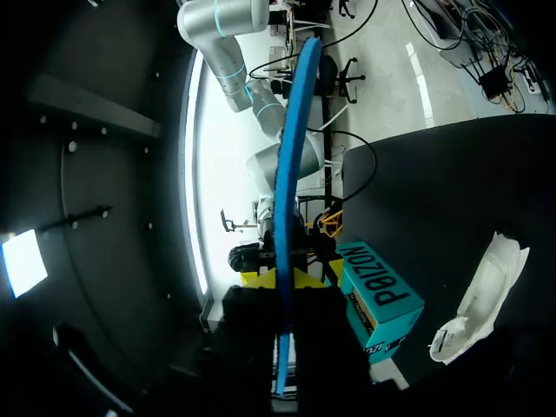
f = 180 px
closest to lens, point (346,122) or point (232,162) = Point (346,122)
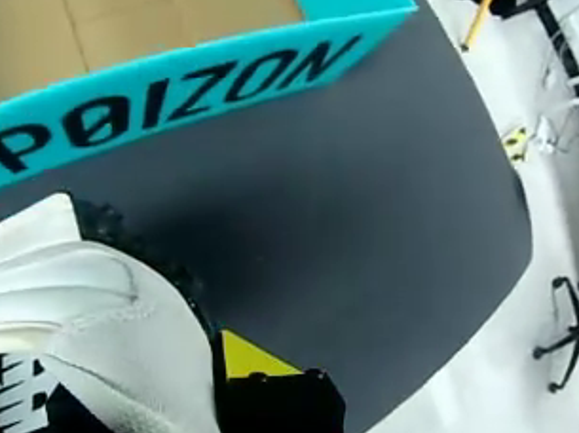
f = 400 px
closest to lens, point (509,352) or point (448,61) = Point (448,61)
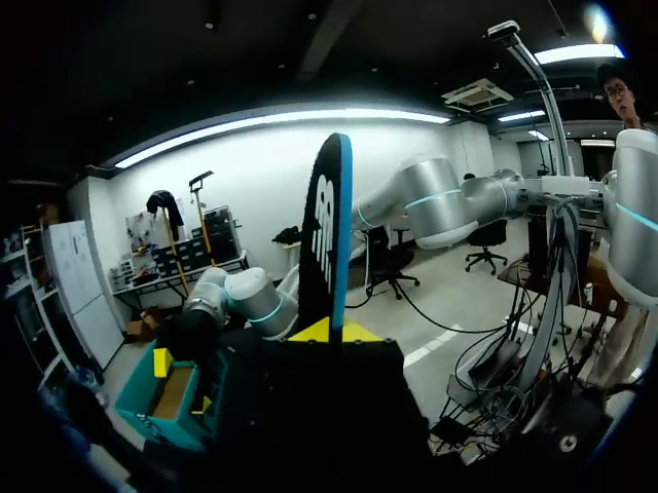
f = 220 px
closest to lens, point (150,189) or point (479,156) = Point (150,189)
